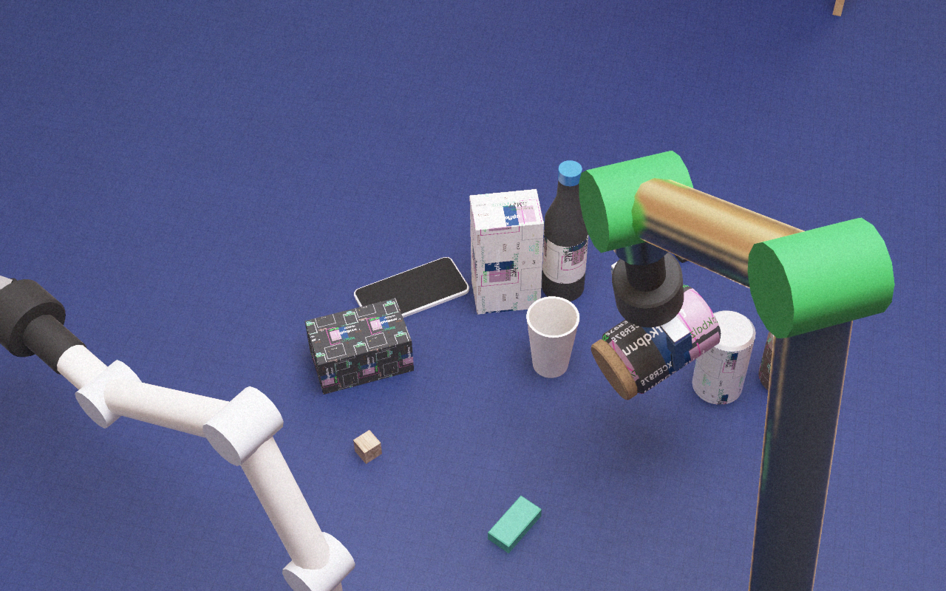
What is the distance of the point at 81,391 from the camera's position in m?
1.420

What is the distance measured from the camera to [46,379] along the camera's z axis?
174.9 centimetres

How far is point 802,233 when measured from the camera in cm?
103.8

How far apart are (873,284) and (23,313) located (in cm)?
93.5

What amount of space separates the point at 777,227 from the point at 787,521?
0.291 m

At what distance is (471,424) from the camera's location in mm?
1693

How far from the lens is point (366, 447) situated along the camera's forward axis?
1.642 metres

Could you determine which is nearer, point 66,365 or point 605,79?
point 66,365

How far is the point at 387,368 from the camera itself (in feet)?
5.666

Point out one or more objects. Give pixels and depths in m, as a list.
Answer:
- can (725, 360): 1.631 m
- jar (648, 350): 1.462 m

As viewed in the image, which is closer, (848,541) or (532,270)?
(848,541)

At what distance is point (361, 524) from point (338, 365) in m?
0.215

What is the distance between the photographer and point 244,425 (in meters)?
1.222

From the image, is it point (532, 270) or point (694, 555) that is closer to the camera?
point (694, 555)

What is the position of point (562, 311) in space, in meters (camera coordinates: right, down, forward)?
(0.118, 0.021, 1.710)

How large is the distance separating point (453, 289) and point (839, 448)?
56.1 centimetres

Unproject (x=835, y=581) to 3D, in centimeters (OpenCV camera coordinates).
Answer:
(42.9, 33.9, 154.1)

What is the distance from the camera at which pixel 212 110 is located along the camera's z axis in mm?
2093
